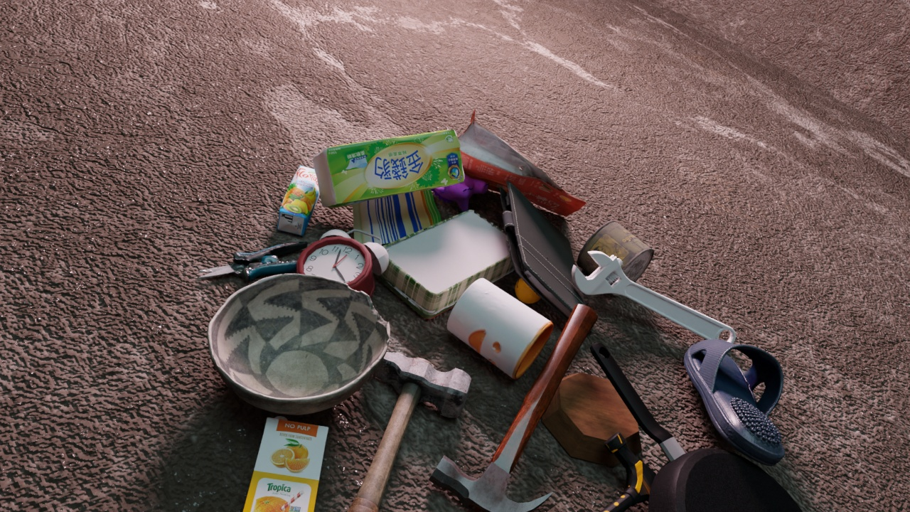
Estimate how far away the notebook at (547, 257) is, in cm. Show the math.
Edge pixels: (509, 182), (568, 316)
Actual size ≈ 20.9 cm
Size in pixels = √((568 − 509)² + (316 − 182)²) = 146 px
Focal length ≈ 650 px
Distance from the camera = focal length × actual size ÷ size in pixels = 650 × 20.9 ÷ 146 = 93.0 cm
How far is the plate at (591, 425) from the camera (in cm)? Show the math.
Edge pixels: (561, 380), (617, 464)
Actual size ≈ 12.0 cm
Size in pixels = √((617 − 561)² + (464 − 380)²) = 101 px
Distance from the camera = focal length × actual size ÷ size in pixels = 650 × 12.0 ÷ 101 = 77.2 cm
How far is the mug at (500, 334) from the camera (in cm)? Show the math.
Edge pixels: (459, 298), (538, 354)
Actual size ≈ 11.9 cm
Size in pixels = √((538 − 459)² + (354 − 298)²) = 97 px
Distance from the camera = focal length × actual size ÷ size in pixels = 650 × 11.9 ÷ 97 = 79.7 cm
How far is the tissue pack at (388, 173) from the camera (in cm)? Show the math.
Edge pixels: (317, 179), (461, 156)
Actual size ≈ 20.7 cm
Size in pixels = √((461 − 317)² + (179 − 156)²) = 146 px
Distance from the camera = focal length × actual size ÷ size in pixels = 650 × 20.7 ÷ 146 = 92.2 cm
